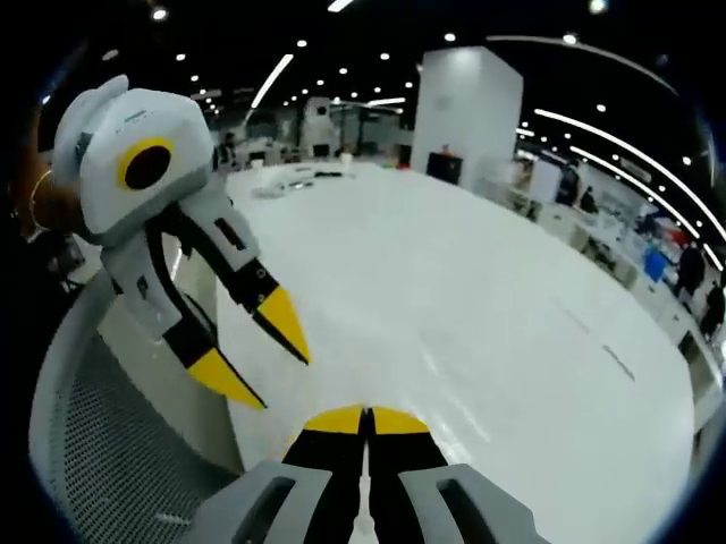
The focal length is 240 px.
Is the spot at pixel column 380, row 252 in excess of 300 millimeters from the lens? Yep
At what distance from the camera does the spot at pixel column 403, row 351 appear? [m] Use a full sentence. The spot at pixel column 403, row 351 lies at roughly 0.273 meters from the camera.
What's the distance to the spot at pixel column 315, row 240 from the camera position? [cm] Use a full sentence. Looking through the camera, the spot at pixel column 315, row 240 is about 48.1 centimeters away.
